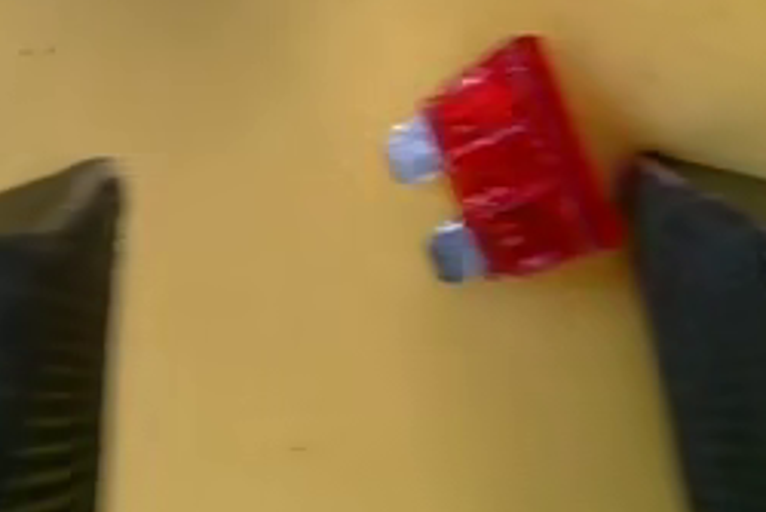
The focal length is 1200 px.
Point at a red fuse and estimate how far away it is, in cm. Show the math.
Pixel: (494, 133)
Opposite edges: (454, 80), (542, 272)
Size in pixels = √((542 - 454)² + (272 - 80)²) = 211 px
Physical size ≈ 1.9 cm
Distance from the camera = focal length × physical size / size in pixels = 1200 × 1.9 / 211 = 10.8 cm
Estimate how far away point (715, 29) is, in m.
0.091
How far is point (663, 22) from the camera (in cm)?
9.4
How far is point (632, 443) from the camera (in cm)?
9.3
